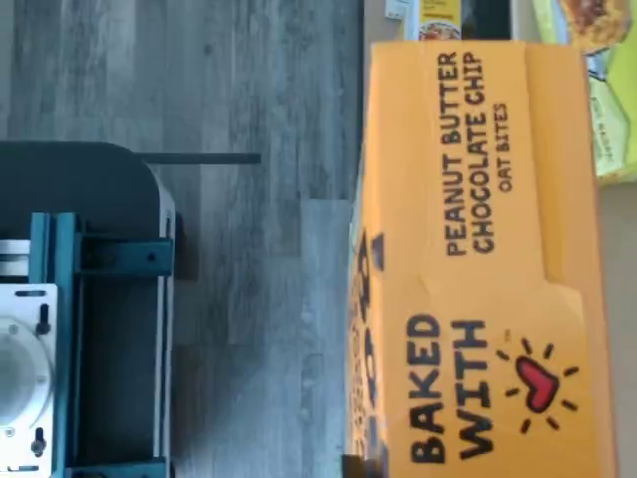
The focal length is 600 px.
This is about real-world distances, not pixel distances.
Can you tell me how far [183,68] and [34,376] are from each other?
2.108 ft

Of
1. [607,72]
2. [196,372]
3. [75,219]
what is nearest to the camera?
[607,72]

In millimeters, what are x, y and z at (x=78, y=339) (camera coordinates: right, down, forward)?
(-265, 95, 643)

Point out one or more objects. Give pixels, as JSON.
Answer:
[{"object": "box", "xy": [489, 259]}]

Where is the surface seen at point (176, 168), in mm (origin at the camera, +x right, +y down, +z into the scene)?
(-259, -140, 1036)

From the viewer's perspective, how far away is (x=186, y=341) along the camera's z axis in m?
1.002

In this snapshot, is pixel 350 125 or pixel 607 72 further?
pixel 350 125

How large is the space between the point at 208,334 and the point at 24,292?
41.7 cm

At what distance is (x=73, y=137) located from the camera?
3.387 feet

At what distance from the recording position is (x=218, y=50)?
106.6 centimetres

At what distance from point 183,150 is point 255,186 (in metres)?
0.138

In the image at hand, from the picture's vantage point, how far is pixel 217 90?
1.057 metres

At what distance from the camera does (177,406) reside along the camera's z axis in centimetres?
98.9

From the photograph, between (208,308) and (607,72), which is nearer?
(607,72)

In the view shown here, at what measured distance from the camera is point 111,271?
0.647 metres

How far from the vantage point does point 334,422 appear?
1.004 meters

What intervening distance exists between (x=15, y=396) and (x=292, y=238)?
537 mm

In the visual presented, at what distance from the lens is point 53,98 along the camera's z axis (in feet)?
3.408
